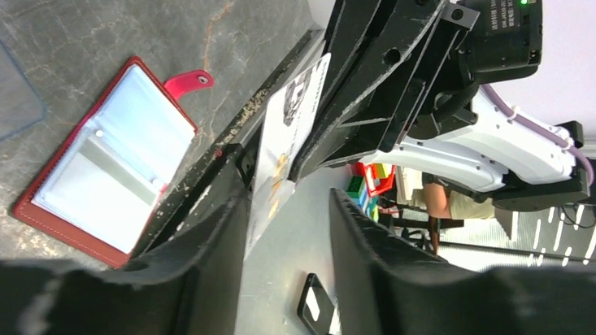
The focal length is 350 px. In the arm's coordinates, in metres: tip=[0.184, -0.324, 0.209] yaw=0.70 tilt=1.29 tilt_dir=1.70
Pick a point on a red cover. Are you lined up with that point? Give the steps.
Red cover: pixel (27, 211)
Going straight down, the gripper lands at: (42, 186)
Offset right in the image ≈ -0.006 m
Offset up in the image ≈ -0.017 m
Image right, in the arm's axes = (cos(yaw), sin(yaw)) = (cos(0.70), sin(0.70)) = (0.765, 0.644)
Image up, in the arm's axes = (-sin(yaw), cos(yaw)) = (-0.644, 0.765)
Move = offset right × image right + offset up × image up = -0.006 × (0.765, 0.644) + (-0.017) × (-0.644, 0.765) = (0.006, -0.017) m
Target = tip + move = (0.184, -0.324) + (0.006, -0.017) = (0.190, -0.341) m
Length of the move = √(0.006² + (-0.017)²) = 0.018 m
Lined up (within 0.02 m)? 0.018 < 0.02, so yes
